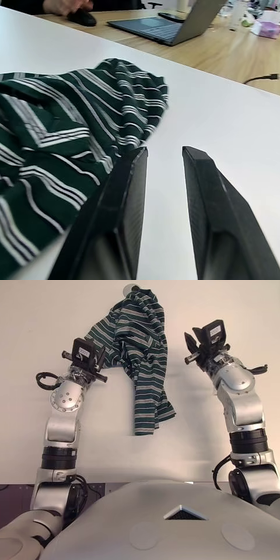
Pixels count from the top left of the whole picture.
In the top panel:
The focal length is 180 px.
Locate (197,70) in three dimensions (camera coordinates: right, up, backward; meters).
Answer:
(0.128, 0.153, -0.385)

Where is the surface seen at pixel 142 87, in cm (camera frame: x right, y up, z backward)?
(0.4, 7.8, -26.9)

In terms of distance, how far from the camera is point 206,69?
427mm

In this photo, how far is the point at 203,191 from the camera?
59 mm

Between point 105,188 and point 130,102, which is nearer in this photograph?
point 105,188

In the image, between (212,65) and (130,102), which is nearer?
(130,102)

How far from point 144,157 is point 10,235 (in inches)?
3.82

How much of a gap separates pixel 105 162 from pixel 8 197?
7.0 cm

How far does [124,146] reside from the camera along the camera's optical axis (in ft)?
0.608

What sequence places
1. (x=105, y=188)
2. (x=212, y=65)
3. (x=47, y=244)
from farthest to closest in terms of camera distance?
1. (x=212, y=65)
2. (x=47, y=244)
3. (x=105, y=188)

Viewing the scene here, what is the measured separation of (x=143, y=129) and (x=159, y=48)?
1.232 feet

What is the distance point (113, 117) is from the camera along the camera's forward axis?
0.680ft

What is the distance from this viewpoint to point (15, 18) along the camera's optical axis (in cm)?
52.6

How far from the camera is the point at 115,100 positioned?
0.222 metres

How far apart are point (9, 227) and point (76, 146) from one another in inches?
2.76

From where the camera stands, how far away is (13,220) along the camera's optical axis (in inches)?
4.65

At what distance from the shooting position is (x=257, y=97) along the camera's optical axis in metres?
0.324
